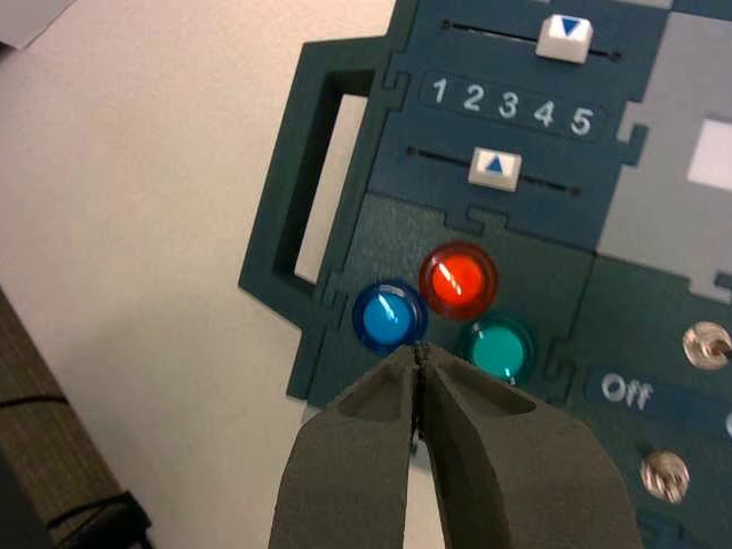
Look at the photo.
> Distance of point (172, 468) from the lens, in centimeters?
Around 34 centimeters.
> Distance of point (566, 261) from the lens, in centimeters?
Around 20 centimeters.
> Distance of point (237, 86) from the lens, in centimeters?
Around 32 centimeters.
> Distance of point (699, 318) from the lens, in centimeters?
Around 18 centimeters.
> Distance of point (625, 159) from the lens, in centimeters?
Around 19 centimeters.
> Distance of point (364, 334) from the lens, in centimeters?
Around 21 centimeters.
